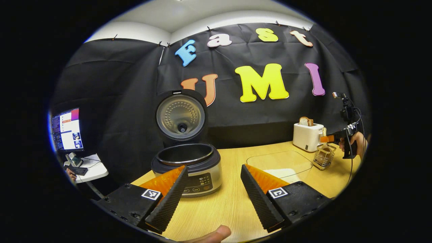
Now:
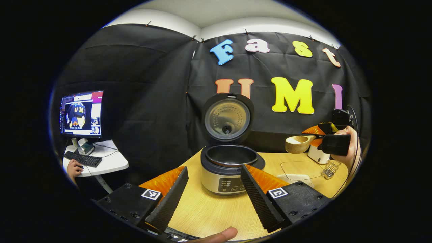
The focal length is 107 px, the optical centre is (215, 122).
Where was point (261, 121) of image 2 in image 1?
[231, 115]
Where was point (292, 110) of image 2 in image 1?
[263, 97]
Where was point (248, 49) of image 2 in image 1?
[210, 45]
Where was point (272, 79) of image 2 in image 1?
[236, 70]
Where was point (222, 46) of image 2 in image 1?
[186, 47]
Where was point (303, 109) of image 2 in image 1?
[275, 94]
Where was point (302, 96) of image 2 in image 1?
[271, 80]
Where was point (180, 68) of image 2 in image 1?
[147, 75]
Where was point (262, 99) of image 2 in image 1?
[228, 91]
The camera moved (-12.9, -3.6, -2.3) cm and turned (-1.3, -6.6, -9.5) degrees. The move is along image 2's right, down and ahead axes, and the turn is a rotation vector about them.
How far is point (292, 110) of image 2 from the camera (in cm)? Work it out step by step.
Same point in image 1: (263, 97)
Lens distortion: too large to triangulate
Depth ≈ 58.0 cm
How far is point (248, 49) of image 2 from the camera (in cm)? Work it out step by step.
Same point in image 1: (210, 45)
Lens distortion: too large to triangulate
Depth ≈ 69.7 cm
